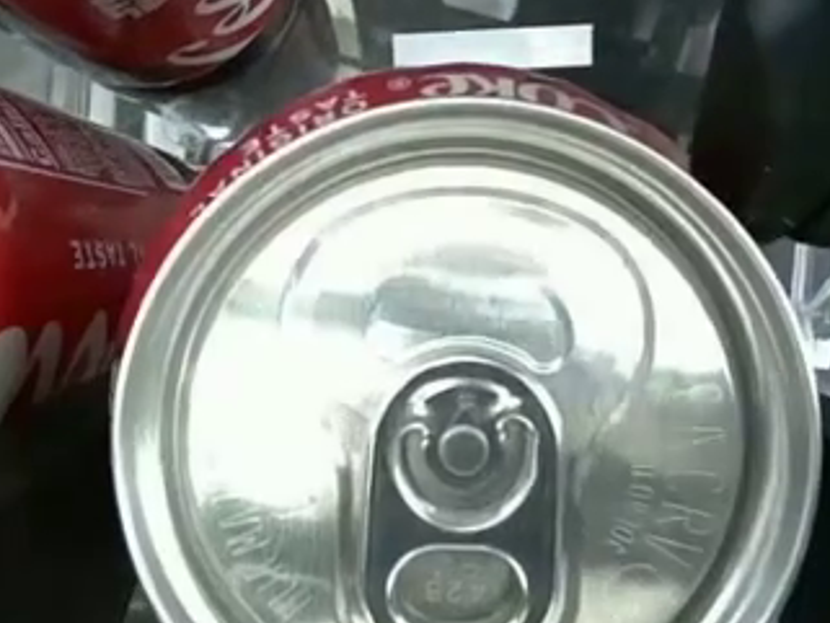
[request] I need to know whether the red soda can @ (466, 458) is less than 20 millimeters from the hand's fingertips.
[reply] no
